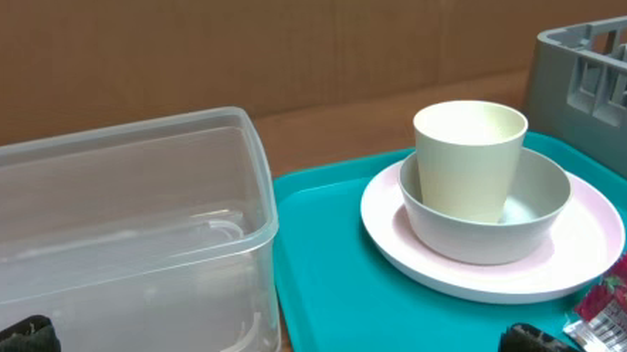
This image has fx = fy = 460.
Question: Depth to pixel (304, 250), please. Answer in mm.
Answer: Estimated at 371mm.

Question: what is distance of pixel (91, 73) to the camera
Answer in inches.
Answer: Close to 21.2in.

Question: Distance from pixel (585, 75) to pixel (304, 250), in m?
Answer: It comes to 0.300m.

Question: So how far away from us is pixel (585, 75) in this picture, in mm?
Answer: Around 432mm.

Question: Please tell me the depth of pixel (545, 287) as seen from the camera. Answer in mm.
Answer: 303mm or so.

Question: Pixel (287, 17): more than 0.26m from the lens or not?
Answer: Yes

